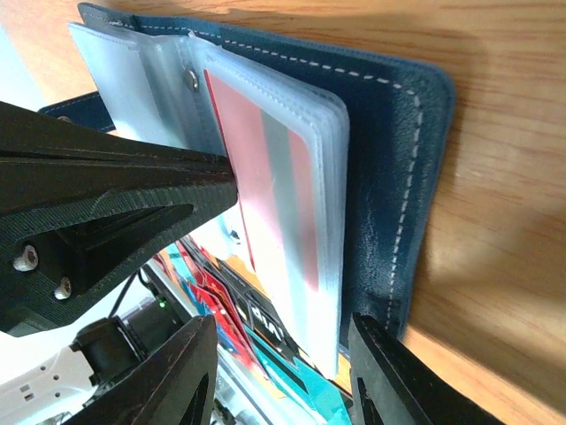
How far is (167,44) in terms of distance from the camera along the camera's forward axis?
9.6cm

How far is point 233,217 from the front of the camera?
13.6cm

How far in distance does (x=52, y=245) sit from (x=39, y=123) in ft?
0.121

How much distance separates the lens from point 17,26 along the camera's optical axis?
0.340 metres

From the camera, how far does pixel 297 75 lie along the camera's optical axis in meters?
0.069

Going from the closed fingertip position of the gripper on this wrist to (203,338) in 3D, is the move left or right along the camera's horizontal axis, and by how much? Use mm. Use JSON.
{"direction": "left", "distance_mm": 19}

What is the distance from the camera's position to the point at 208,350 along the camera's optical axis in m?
0.091

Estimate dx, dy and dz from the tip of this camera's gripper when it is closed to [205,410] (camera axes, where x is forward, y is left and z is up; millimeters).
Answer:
(-9, 19, -16)

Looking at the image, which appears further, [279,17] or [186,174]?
[186,174]

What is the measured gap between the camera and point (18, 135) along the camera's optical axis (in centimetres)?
9.0

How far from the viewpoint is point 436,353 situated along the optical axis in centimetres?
8.8

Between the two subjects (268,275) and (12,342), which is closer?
(268,275)

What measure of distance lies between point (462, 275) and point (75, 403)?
48.0 centimetres

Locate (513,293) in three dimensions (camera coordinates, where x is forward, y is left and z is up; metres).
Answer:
(0.061, -0.041, -0.015)

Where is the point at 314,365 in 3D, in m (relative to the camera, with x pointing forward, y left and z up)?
(0.172, -0.017, -0.077)

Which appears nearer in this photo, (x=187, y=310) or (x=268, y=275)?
(x=268, y=275)

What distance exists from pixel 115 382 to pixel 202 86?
45.6 cm

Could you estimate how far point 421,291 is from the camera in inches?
3.15

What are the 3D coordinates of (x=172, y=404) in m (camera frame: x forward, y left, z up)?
(0.064, 0.020, -0.036)

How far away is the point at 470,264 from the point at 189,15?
0.301 feet

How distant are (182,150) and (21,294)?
0.061m

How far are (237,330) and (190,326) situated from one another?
0.600 feet

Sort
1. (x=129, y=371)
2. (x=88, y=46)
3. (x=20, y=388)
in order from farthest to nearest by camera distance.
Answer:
(x=129, y=371) → (x=20, y=388) → (x=88, y=46)

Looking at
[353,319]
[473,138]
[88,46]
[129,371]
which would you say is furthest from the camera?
[129,371]

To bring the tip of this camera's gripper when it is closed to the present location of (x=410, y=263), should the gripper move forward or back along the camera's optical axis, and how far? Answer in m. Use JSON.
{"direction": "back", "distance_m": 0.023}

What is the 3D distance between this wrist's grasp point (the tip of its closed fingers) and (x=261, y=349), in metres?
0.155

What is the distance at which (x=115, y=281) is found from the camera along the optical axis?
12.0 cm
